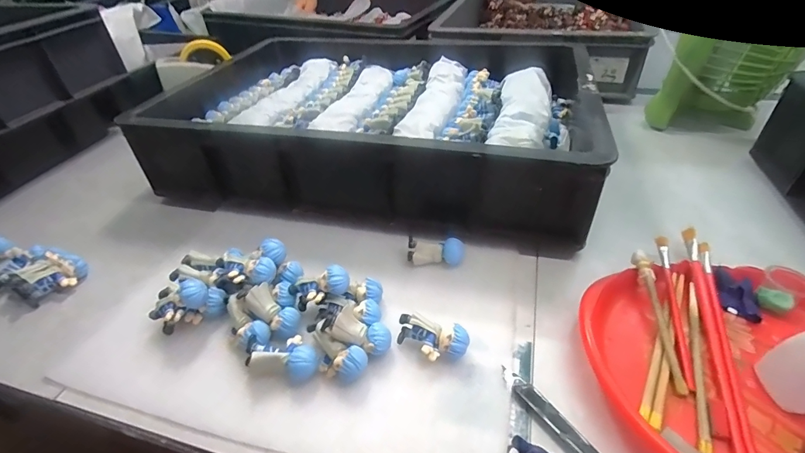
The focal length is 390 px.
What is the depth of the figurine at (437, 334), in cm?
34.9
